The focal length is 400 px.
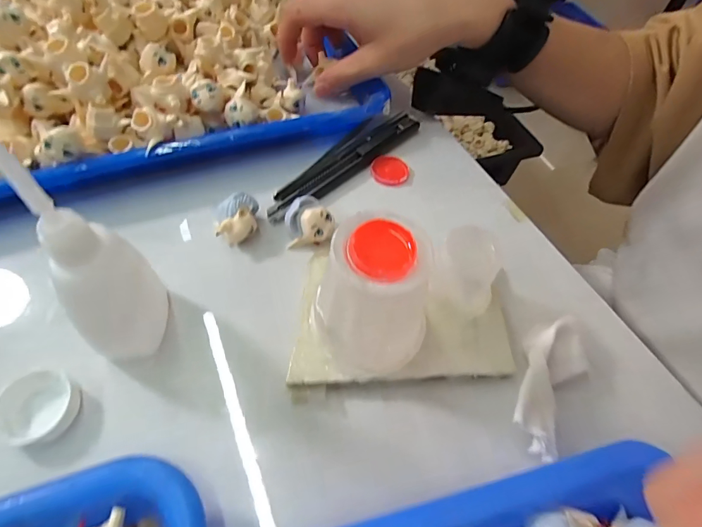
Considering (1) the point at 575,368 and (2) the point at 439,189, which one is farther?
(2) the point at 439,189

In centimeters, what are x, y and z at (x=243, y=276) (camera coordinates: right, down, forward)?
(-6.1, 0.7, 22.4)

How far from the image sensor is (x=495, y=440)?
0.183 meters

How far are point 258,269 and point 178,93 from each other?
0.121 m

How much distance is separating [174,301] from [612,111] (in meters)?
0.348

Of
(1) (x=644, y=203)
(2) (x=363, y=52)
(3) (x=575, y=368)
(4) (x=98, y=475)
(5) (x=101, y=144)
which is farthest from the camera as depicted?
(1) (x=644, y=203)

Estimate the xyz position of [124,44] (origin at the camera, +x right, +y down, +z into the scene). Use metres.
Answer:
(-0.152, -0.147, 0.255)

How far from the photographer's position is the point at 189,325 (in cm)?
20.5

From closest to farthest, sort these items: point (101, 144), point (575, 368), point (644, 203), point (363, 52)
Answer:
point (575, 368) → point (101, 144) → point (363, 52) → point (644, 203)

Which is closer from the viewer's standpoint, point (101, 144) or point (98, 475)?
point (98, 475)

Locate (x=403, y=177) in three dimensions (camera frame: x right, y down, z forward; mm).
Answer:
(35, -59, 271)

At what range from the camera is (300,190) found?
0.253 meters

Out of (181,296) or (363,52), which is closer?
(181,296)

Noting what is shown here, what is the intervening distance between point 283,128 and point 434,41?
11.1 cm

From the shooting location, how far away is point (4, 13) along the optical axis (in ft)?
0.714

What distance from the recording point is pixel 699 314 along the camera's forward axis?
240 mm

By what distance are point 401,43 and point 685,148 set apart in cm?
19.7

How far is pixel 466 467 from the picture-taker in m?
0.175

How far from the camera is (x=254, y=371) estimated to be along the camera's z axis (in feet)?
0.639

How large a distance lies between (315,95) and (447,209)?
0.135 m

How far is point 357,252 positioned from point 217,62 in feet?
0.621

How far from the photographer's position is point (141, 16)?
24.6 cm

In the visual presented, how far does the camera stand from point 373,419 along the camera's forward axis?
18.8 centimetres
